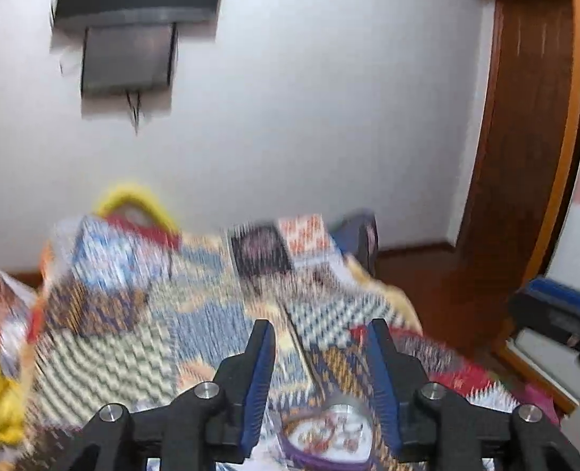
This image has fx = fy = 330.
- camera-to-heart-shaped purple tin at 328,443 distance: 28.3 centimeters
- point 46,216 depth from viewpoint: 122.4 centimeters
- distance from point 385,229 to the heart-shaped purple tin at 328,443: 181.9 centimeters
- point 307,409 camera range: 31.9 centimeters
